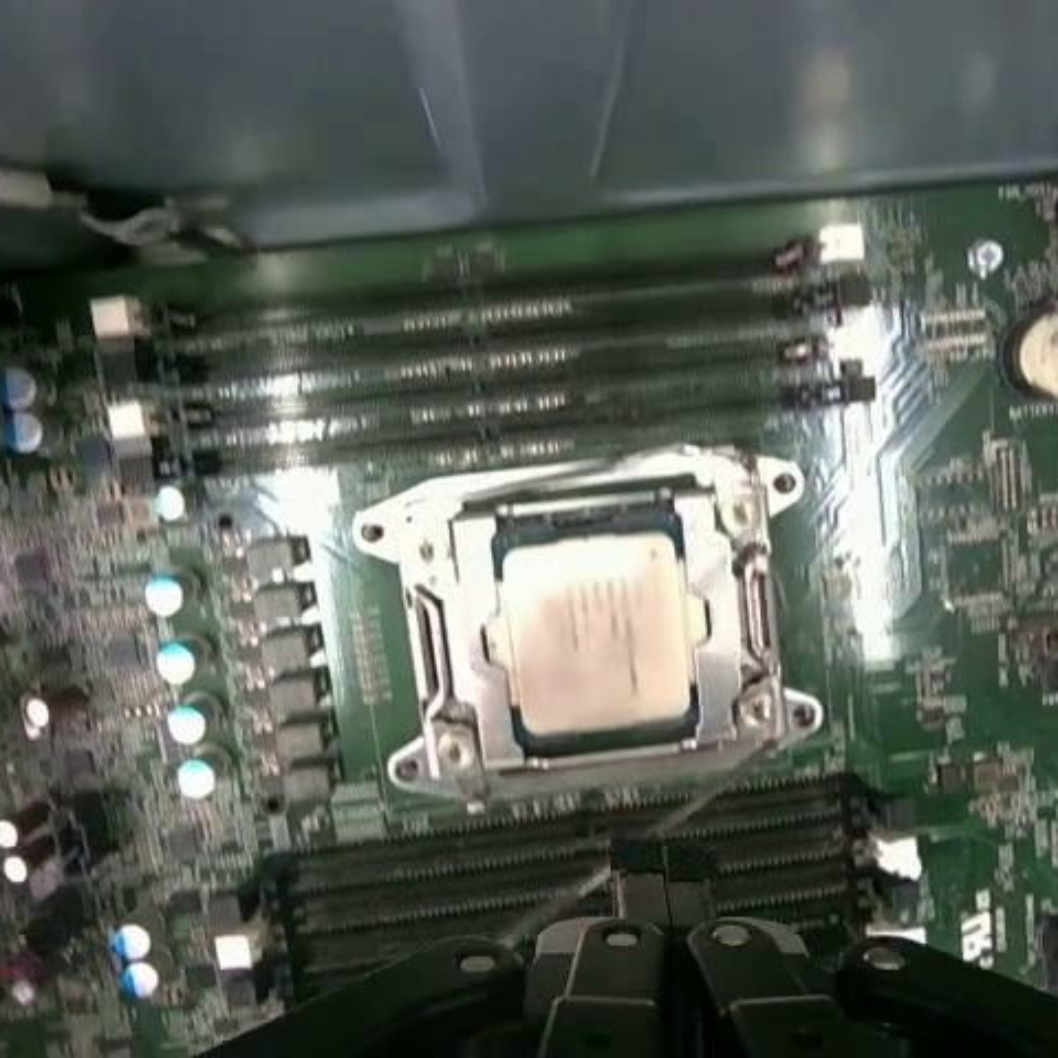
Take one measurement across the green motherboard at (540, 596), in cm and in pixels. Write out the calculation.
True size: about 15.5 cm
Edges: (527, 230), (551, 900)
Size in the image = sqrt((551 - 527)^2 + (900 - 230)^2) = 670 px
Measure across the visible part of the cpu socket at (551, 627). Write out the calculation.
True size: about 8.3 cm
Edges: (410, 648), (772, 596)
Size in the image = sqrt((772 - 410)^2 + (648 - 596)^2) = 366 px
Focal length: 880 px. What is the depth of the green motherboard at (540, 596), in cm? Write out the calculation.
Distance = focal length * true size / size in the image = 880 * 15.5 / 670 = 20.4 cm
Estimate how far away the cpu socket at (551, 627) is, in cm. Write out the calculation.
Distance = focal length * true size / size in the image = 880 * 8.3 / 366 = 20.0 cm
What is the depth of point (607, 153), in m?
0.157
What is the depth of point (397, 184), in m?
0.166
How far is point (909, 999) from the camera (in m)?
0.100
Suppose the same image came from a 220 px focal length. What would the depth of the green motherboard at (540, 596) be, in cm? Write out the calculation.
Distance = focal length * true size / size in the image = 220 * 15.5 / 670 = 5.1 cm
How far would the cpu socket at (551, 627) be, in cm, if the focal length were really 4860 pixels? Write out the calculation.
Distance = focal length * true size / size in the image = 4860 * 8.3 / 366 = 110.2 cm
